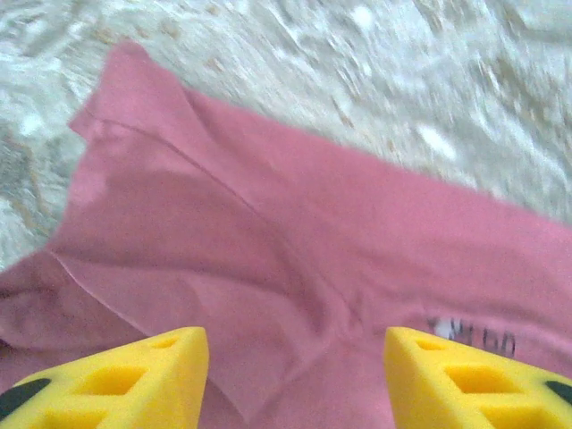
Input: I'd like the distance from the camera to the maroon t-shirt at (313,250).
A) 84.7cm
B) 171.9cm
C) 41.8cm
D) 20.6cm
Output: D
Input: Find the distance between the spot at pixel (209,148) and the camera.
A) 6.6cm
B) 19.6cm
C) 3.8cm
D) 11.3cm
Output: B
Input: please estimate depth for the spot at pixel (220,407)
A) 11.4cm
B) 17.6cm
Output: B
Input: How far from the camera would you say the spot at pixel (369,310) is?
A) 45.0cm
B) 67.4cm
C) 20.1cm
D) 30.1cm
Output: C
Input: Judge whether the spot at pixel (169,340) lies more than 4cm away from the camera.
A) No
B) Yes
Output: B
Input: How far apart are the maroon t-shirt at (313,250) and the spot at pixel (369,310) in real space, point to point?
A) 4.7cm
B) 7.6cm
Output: A
